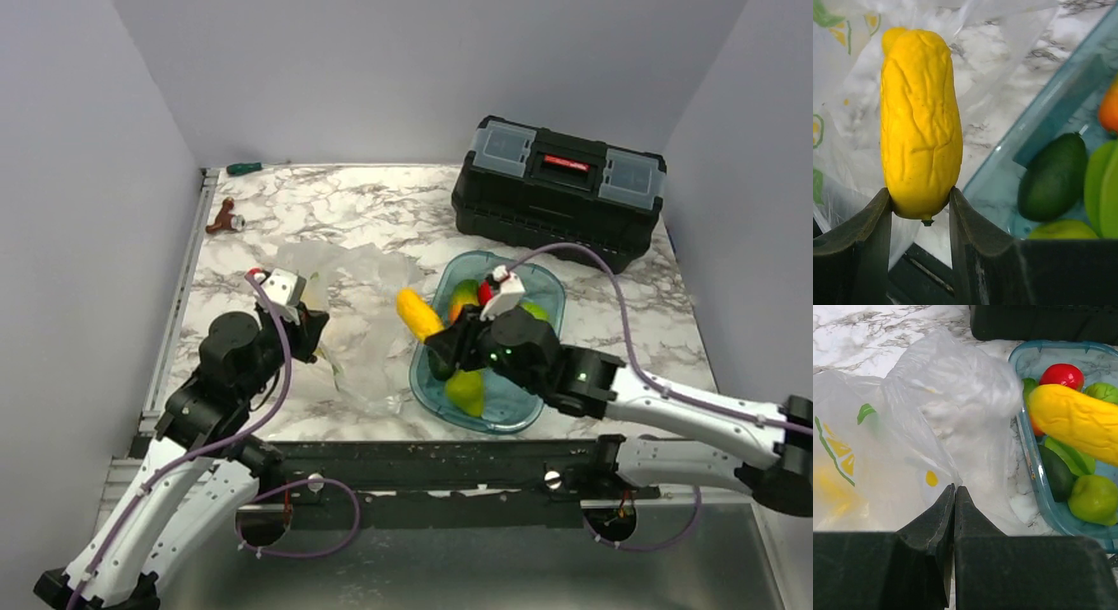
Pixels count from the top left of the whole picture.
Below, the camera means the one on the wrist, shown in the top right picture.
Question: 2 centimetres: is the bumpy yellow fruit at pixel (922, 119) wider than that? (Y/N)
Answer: Y

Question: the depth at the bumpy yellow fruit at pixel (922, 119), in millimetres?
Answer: 130

